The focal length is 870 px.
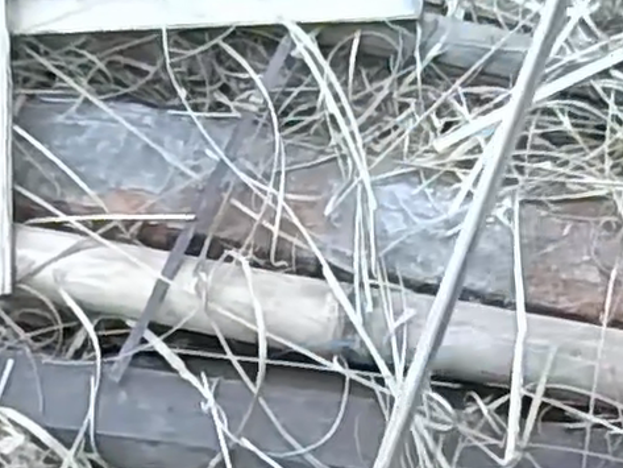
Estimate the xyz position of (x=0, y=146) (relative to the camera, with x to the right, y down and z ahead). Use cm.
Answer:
(-21.7, -6.2, 62.2)

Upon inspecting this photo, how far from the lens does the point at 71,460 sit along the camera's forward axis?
1.813 ft

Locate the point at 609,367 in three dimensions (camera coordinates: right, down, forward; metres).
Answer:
(0.182, 0.080, 0.520)

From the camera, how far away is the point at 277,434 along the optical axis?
0.54 meters

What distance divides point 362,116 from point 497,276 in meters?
0.15

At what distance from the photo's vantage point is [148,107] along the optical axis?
27.62 inches

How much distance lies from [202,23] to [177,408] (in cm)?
27.6

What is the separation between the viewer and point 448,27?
0.63 metres

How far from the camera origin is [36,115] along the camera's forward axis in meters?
0.69

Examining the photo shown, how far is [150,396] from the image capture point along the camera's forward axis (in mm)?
571

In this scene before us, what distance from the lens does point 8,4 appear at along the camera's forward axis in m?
0.67

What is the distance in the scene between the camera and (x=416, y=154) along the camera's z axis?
0.63m

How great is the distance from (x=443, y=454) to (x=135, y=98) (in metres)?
0.38

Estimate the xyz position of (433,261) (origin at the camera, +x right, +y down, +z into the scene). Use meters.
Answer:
(0.085, 0.018, 0.592)

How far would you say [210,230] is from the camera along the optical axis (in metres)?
0.59
